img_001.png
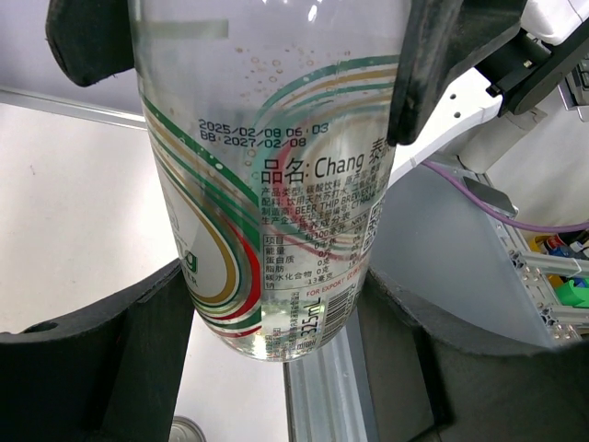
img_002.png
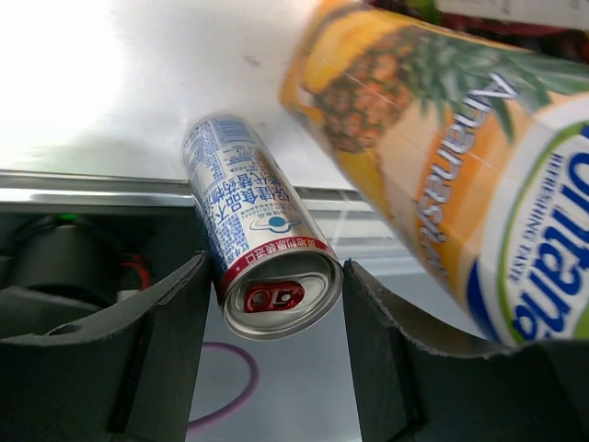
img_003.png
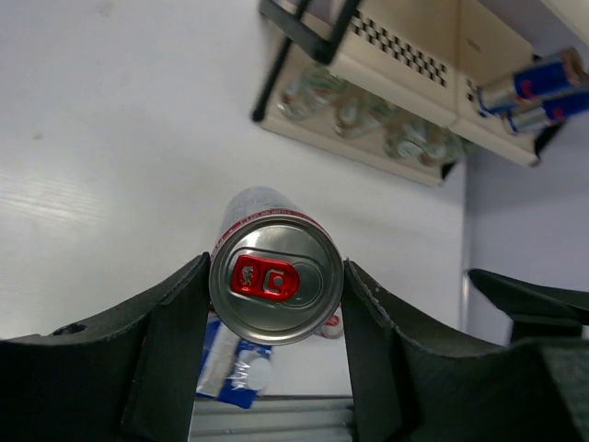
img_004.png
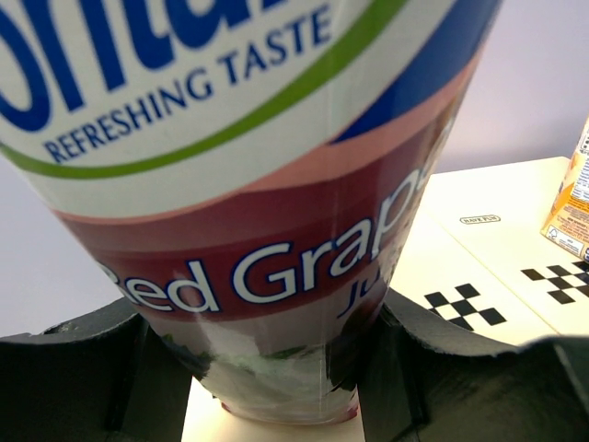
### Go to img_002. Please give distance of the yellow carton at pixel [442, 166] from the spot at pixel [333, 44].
10.1 centimetres.

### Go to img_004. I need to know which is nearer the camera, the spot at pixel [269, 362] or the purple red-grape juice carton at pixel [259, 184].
The purple red-grape juice carton at pixel [259, 184].

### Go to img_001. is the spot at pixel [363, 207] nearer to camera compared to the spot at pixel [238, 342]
Yes.

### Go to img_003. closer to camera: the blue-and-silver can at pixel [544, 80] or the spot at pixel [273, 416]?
The blue-and-silver can at pixel [544, 80].

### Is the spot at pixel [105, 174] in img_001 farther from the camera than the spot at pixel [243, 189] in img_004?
Yes.

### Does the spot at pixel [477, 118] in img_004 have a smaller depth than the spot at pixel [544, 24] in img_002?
No.

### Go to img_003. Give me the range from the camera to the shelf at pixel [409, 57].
51.3 centimetres.

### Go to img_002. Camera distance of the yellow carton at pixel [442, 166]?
10.4 centimetres.

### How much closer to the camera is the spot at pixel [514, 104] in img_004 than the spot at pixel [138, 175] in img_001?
13.3 centimetres.

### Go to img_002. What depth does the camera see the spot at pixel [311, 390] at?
48.4 centimetres.

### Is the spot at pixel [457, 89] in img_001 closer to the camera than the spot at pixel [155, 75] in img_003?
Yes.

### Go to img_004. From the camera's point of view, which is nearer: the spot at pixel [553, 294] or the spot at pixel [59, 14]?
The spot at pixel [59, 14].

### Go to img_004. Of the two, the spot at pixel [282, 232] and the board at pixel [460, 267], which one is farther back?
The board at pixel [460, 267].

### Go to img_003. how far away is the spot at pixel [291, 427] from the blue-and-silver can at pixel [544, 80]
65.1 centimetres.

